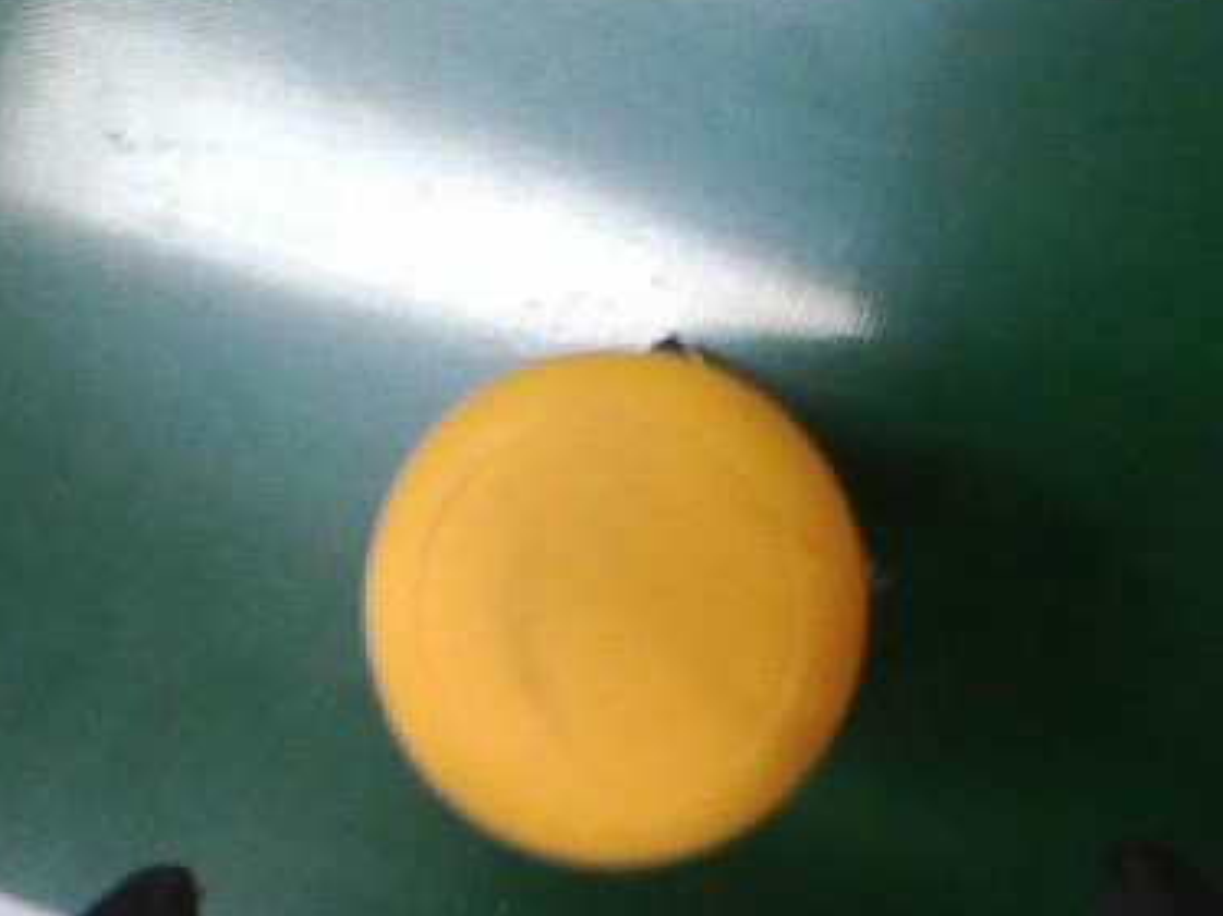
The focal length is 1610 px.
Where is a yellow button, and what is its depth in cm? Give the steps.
Position in the image: (619, 570)
Endpoints: (367, 610), (864, 610)
Size in pixels = 864 - 367 = 497 px
Real size ≈ 4.4 cm
Depth = focal length · real size / size in pixels = 1610 · 4.4 / 497 = 14.3 cm
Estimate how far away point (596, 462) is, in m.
0.14
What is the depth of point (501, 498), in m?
0.14
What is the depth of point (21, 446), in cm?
20.1
